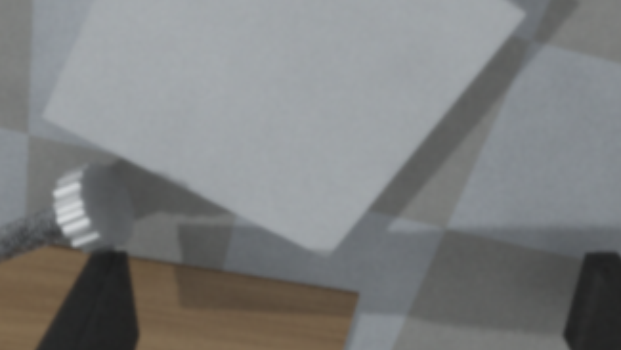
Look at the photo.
gripper translation to the tile at pixel (272, 35) - left 1.3 centimetres; up 4.9 centimetres; forward 0.0 centimetres
gripper aim correction toward the bolt at pixel (81, 211) - left 4.3 centimetres; up 2.3 centimetres
the bolt at pixel (81, 211) distance from viewpoint - 9.4 centimetres
